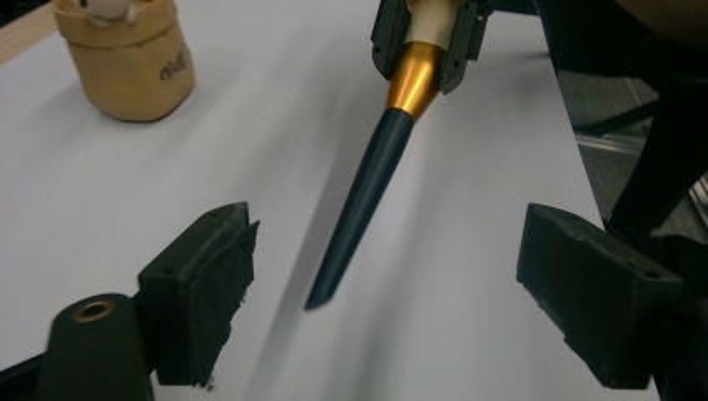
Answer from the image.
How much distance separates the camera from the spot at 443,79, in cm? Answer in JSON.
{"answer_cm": 17.6}

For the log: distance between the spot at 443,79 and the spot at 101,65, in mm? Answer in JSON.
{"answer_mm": 229}

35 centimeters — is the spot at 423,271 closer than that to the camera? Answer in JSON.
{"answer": true}

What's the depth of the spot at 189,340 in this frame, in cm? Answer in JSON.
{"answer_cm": 6.6}

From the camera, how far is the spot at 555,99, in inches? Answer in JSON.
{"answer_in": 13.3}

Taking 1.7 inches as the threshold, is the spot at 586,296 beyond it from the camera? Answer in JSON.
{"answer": true}

